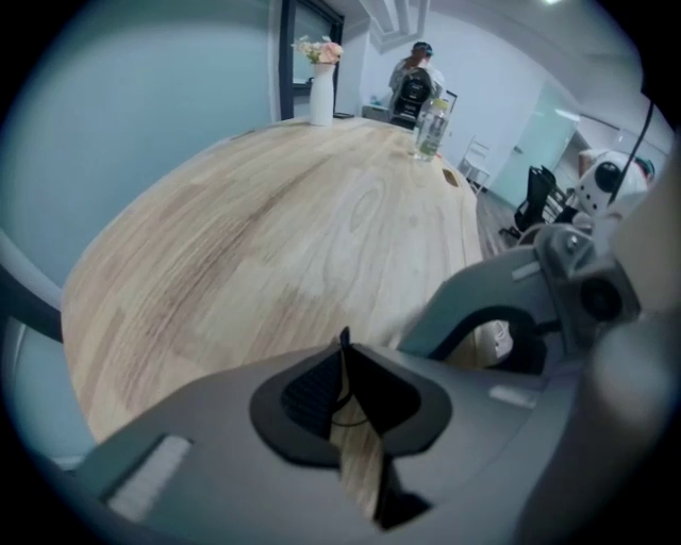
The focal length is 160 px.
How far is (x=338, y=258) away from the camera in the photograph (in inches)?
6.36

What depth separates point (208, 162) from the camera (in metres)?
0.29

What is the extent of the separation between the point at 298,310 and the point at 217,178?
313mm

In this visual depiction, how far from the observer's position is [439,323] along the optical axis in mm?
77

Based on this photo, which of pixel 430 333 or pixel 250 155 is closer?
pixel 430 333

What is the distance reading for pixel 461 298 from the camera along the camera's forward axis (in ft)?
0.24

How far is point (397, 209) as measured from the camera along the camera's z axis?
22.4 centimetres

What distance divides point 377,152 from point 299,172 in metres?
0.25

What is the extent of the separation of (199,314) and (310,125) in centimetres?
76.1

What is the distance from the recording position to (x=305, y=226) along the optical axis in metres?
0.18

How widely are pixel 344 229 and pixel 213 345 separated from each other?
173mm

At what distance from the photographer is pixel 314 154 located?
1.035 ft

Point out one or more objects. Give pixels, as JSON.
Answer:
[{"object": "person", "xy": [411, 83]}, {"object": "clear bottle", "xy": [430, 133]}]

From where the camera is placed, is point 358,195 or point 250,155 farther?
point 250,155

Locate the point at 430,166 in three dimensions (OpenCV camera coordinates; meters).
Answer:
(0.250, -0.294, 0.383)

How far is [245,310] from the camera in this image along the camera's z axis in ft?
0.40

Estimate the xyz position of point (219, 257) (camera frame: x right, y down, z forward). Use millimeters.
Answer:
(-132, -13, 147)

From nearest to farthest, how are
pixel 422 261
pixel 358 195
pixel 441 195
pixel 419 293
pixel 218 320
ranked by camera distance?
pixel 218 320 < pixel 419 293 < pixel 422 261 < pixel 358 195 < pixel 441 195
